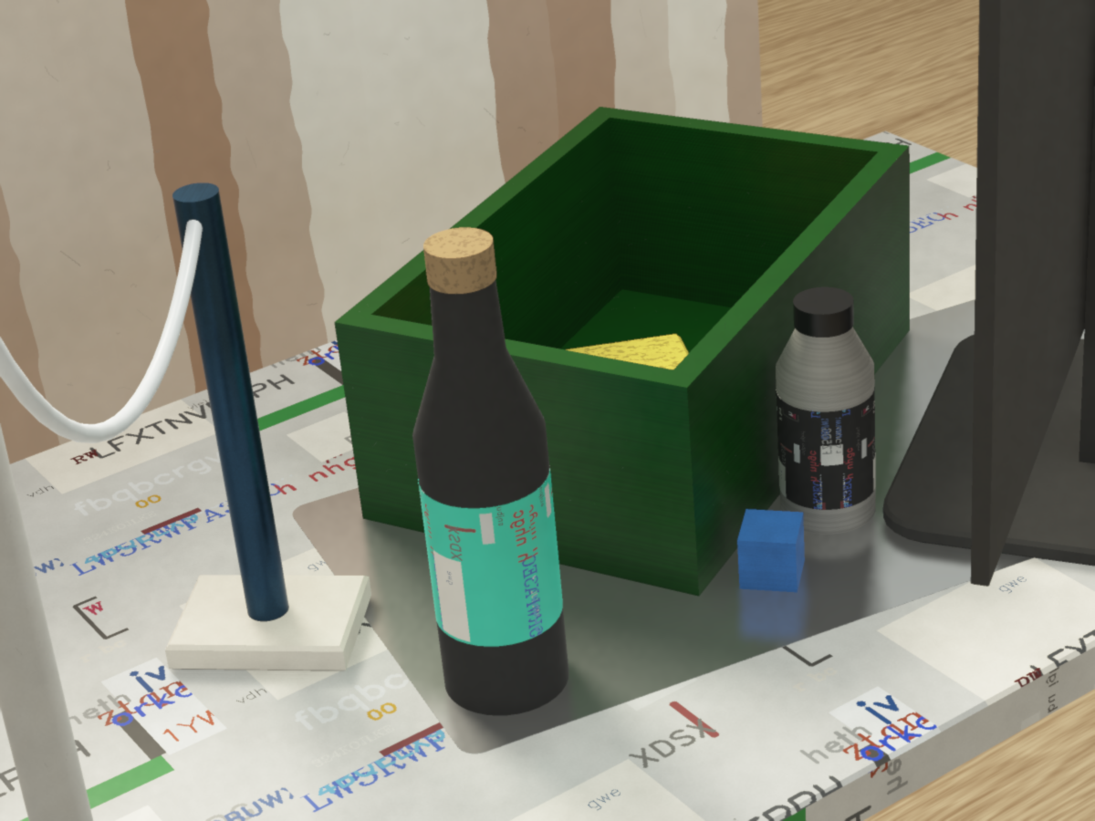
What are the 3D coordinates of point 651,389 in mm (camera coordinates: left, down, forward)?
(-50, -10, 1070)

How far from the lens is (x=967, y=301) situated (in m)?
1.368

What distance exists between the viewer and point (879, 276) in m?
1.275

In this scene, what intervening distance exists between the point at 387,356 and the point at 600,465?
0.126 metres

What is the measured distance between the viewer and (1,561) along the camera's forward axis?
0.763 metres

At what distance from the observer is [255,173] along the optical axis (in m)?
1.495

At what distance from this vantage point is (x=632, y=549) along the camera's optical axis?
1124 millimetres

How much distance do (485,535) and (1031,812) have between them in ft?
4.482

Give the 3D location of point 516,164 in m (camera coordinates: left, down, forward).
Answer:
(0.022, -0.178, 1.620)

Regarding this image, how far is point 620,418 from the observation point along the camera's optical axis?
108.7 cm

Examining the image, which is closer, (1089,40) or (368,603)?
(1089,40)

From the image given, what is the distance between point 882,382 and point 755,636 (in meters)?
0.257

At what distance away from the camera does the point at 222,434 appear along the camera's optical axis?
105.2 centimetres

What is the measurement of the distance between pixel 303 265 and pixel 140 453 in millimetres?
293

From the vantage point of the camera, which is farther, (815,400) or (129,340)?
(129,340)

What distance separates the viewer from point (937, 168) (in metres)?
1.542

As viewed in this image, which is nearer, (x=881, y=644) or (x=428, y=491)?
(x=428, y=491)

